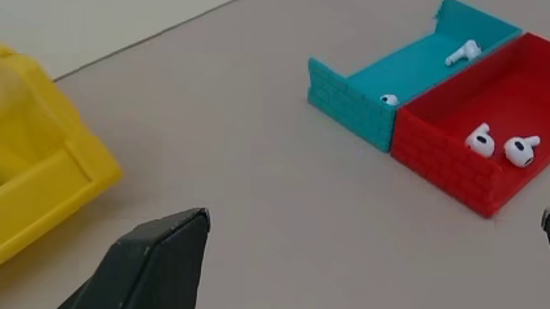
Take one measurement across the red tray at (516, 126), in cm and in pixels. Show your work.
Actual span ≈ 7.8 cm
Edge pixels: (466, 70), (549, 162)
Span in pixels = √((549 - 466)² + (162 - 70)²) = 124 px
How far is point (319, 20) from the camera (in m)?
0.420
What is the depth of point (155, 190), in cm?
27.5
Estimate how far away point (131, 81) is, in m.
0.348
